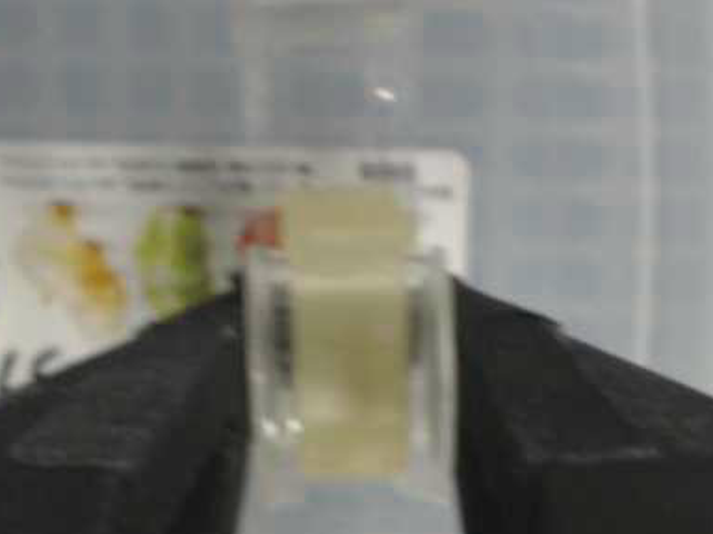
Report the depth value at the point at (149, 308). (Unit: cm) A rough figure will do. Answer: About 19cm from the camera.
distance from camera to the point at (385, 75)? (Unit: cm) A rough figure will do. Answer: 19cm, roughly.
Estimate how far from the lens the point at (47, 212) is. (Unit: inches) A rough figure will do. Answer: The point at (47, 212) sits about 8in away.
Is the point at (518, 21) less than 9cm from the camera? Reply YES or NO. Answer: NO
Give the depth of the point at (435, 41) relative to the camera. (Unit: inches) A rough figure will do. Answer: About 8in from the camera.
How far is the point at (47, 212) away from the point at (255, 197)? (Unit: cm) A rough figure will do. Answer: Around 3cm.
